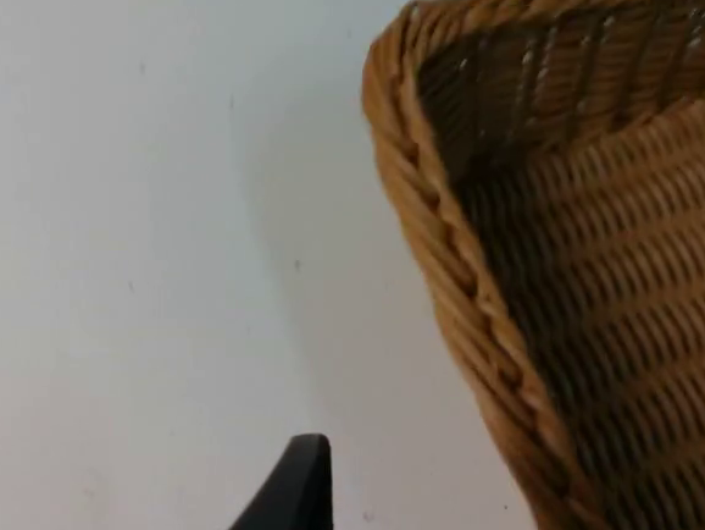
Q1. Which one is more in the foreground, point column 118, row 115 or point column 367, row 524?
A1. Point column 367, row 524.

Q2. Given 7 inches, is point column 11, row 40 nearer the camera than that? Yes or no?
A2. No.

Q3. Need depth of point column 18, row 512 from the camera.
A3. 7.9 inches.

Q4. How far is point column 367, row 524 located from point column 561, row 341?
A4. 3.2 inches.

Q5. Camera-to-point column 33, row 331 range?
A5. 8.6 inches.

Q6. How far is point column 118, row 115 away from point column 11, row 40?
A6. 1.8 inches.

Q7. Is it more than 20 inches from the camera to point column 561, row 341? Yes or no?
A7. No.

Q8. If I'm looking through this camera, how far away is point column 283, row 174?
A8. 9.9 inches.

